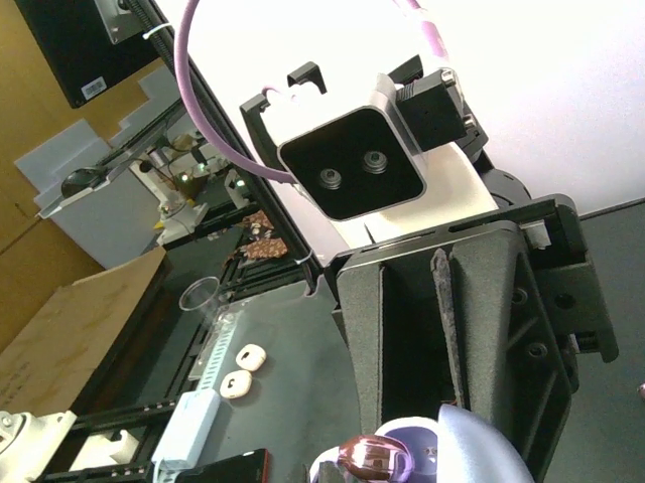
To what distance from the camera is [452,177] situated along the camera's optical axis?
0.545 feet

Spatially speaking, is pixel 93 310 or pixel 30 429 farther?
pixel 93 310

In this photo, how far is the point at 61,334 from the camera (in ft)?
8.953

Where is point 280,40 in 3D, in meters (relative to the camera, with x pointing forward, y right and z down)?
(0.632, -0.061, -0.293)

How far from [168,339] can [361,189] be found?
100.02 inches

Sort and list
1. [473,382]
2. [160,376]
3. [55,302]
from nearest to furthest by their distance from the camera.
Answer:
1. [473,382]
2. [160,376]
3. [55,302]

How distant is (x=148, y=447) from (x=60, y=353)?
2.217m

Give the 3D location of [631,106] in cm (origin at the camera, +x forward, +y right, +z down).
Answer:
(63.5, 43.9, -19.3)

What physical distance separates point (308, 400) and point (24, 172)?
366.4cm

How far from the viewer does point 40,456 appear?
756 mm

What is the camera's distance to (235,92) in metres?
0.687

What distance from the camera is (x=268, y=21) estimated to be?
619 millimetres

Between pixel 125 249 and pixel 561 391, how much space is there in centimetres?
402.4

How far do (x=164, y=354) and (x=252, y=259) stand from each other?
1.578 metres

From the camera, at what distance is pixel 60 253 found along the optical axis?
346.9 cm

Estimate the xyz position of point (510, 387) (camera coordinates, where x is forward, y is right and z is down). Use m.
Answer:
(0.136, 0.058, 0.045)

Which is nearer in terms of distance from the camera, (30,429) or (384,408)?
(384,408)

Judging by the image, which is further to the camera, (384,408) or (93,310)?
(93,310)

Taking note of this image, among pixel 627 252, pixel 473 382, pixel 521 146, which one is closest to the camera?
pixel 473 382

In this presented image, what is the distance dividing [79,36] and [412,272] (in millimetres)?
740

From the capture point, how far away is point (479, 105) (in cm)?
65.8

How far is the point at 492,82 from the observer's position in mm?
635

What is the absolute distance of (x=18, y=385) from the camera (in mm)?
2431
